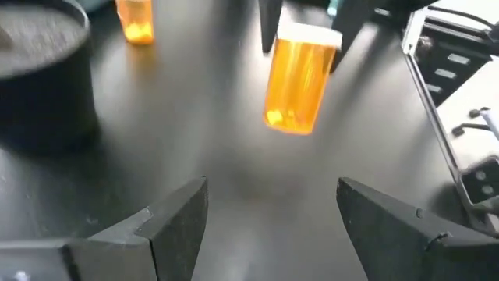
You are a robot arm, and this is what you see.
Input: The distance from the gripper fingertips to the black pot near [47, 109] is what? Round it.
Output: 18 cm
